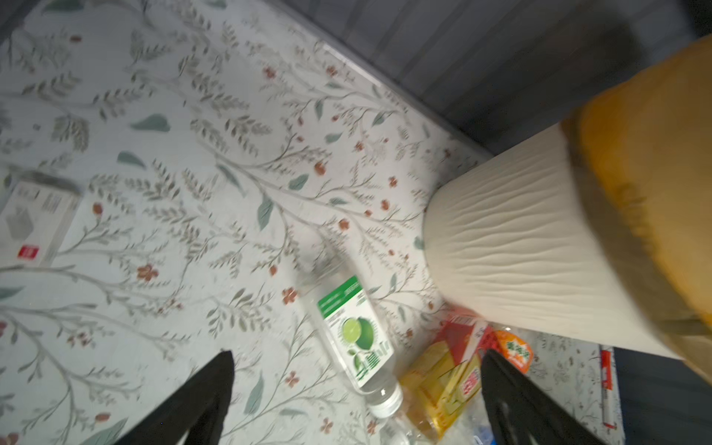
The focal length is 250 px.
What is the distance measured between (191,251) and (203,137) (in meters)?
0.11

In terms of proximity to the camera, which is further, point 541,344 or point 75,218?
point 541,344

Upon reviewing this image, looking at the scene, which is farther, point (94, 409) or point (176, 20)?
point (176, 20)

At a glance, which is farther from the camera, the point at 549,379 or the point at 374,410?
the point at 549,379

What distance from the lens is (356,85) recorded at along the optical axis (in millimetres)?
381

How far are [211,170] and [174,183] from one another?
0.04m

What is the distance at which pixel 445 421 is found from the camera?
0.874 feet

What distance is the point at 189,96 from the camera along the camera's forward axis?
266mm

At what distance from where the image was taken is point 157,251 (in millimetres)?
228

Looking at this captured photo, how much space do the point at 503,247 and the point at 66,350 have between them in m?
0.39

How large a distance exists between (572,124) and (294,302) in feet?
1.06

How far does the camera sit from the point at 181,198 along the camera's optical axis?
0.24m

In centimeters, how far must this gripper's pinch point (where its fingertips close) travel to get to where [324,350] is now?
21.0

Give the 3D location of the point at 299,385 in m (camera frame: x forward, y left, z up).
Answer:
(0.264, 0.060, -0.160)

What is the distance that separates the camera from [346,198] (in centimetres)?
33.5

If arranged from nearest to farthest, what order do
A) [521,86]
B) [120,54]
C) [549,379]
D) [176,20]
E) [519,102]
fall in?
[120,54] < [176,20] < [521,86] < [519,102] < [549,379]

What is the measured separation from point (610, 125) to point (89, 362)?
0.45 m

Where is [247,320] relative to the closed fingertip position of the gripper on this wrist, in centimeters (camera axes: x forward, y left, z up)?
(15.8, 10.9, -4.1)

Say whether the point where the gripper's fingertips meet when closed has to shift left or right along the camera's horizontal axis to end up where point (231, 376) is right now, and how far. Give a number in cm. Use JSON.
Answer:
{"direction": "left", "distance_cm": 4.6}

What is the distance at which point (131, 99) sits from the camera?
0.24 metres

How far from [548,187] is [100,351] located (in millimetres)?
402

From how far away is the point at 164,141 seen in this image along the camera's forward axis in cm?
24.7

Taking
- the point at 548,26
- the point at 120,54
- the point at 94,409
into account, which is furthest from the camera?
the point at 548,26

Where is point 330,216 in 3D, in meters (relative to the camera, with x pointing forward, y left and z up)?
(0.319, 0.034, 0.008)

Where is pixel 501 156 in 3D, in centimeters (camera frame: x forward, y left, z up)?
(31.5, -18.3, 7.8)

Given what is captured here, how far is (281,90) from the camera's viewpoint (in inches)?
12.57

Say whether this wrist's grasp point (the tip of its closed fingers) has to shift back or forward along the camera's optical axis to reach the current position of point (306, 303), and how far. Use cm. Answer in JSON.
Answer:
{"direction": "forward", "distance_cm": 19.0}
